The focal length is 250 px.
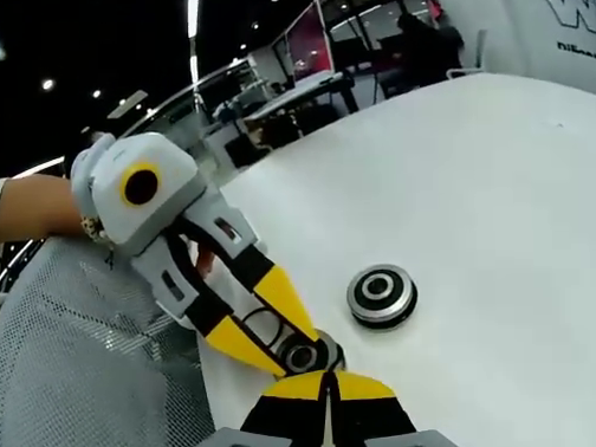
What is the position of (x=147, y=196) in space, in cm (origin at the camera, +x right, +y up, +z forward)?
(-9.4, 1.8, 13.5)

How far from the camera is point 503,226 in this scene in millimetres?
152

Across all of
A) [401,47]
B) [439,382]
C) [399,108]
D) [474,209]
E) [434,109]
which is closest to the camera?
[439,382]

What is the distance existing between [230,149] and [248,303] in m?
3.62

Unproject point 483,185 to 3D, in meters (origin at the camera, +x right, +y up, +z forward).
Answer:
(0.182, 0.044, 0.199)

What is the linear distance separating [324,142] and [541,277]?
0.45 m

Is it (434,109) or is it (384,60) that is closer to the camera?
(434,109)

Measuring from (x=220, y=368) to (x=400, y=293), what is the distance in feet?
0.48

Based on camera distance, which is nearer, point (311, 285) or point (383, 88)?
point (311, 285)

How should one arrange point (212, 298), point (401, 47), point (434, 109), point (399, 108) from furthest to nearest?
point (401, 47)
point (399, 108)
point (434, 109)
point (212, 298)

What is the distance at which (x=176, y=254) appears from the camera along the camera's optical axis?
0.534 ft

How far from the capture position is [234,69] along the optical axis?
4.07m

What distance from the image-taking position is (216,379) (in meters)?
0.16

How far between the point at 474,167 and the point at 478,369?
22.4cm

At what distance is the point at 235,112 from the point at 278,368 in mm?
3691

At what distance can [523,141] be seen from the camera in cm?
22.7

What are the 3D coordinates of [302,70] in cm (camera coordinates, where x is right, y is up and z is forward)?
(-0.2, 51.1, 72.3)

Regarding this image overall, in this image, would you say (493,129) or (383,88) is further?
(383,88)

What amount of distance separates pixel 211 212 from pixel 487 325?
194mm

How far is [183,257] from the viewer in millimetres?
169

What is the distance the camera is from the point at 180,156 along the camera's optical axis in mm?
144

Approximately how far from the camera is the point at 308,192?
1.103 feet

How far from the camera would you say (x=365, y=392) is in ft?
0.24
